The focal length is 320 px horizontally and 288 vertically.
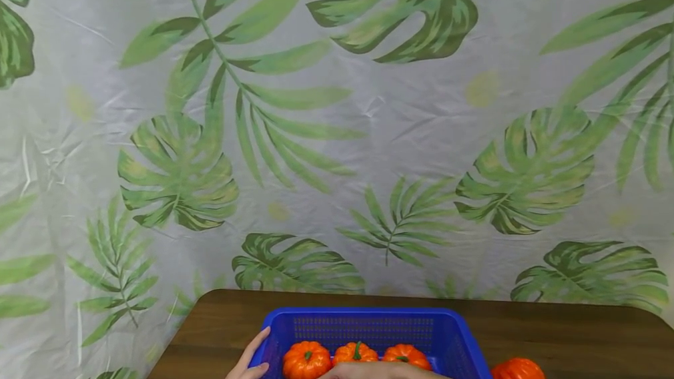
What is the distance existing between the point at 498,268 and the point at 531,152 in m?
0.278

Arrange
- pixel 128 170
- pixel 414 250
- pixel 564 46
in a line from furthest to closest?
pixel 414 250 → pixel 128 170 → pixel 564 46

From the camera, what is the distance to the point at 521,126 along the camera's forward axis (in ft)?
1.745

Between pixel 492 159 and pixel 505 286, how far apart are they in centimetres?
34.1

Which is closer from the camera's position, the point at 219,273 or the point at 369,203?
the point at 369,203

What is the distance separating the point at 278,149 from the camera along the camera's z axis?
56.5 centimetres

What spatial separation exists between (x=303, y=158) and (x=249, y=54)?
193 mm

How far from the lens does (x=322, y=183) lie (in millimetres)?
587

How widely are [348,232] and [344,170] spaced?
14.7cm

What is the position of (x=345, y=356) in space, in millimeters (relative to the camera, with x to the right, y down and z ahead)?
(13, 309, 516)

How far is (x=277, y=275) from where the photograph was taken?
2.364 feet

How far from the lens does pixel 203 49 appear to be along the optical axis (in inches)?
19.59

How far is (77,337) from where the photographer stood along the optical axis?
388 mm

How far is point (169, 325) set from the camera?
2.068 feet

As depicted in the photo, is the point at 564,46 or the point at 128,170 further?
the point at 128,170

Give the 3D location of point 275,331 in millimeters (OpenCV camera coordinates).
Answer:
(-106, 273, 538)

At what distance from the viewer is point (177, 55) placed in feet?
1.606

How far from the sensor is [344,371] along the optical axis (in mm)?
435

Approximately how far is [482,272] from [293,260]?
0.402 meters

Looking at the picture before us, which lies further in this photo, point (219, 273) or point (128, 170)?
point (219, 273)

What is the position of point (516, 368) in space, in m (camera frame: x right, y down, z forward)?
(0.279, 0.309, 0.483)

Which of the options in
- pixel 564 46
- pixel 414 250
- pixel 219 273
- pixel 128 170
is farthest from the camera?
pixel 219 273

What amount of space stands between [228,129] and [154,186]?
0.186 meters
